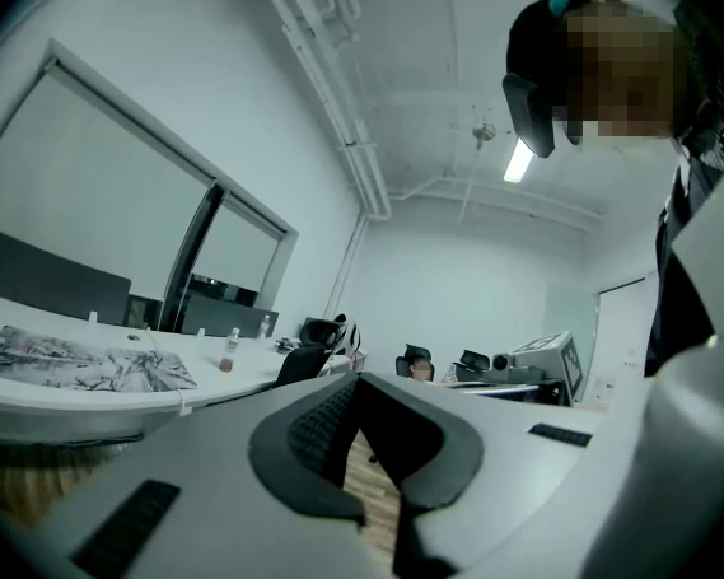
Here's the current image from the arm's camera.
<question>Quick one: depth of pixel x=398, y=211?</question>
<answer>approximately 2.89 meters</answer>
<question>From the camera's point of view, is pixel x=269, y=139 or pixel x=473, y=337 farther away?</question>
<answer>pixel x=473, y=337</answer>
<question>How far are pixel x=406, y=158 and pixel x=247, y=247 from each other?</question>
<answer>approximately 2.37 meters</answer>
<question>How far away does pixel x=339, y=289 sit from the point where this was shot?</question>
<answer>approximately 2.65 meters</answer>
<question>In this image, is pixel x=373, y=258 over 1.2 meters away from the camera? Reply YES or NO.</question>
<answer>YES</answer>
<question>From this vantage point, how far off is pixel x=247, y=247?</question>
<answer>approximately 1.42 meters</answer>
